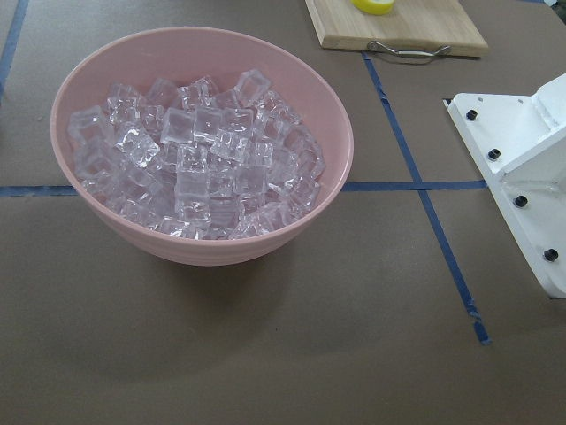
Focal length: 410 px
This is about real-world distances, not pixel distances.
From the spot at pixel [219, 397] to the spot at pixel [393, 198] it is 239 mm.
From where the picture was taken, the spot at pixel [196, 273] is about 319 mm away.
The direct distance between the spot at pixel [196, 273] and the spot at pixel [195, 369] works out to 72 mm.
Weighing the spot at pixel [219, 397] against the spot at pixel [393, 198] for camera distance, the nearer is the spot at pixel [219, 397].
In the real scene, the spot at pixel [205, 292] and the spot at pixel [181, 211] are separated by 72 mm, point to point.
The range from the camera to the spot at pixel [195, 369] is 280 mm.
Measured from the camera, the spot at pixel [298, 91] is 337 mm away.
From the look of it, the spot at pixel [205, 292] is 312 mm from the camera.
